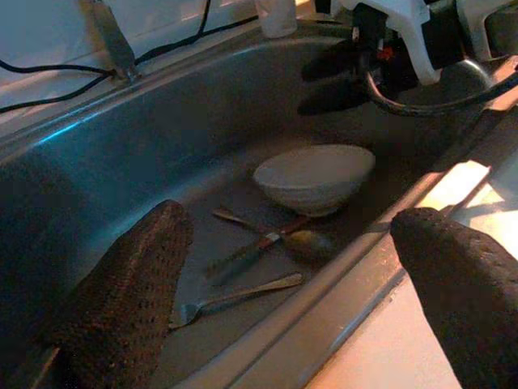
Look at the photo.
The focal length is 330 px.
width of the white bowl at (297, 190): 14.1 cm
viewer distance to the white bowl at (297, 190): 41.5 cm
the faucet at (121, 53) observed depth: 40.4 cm
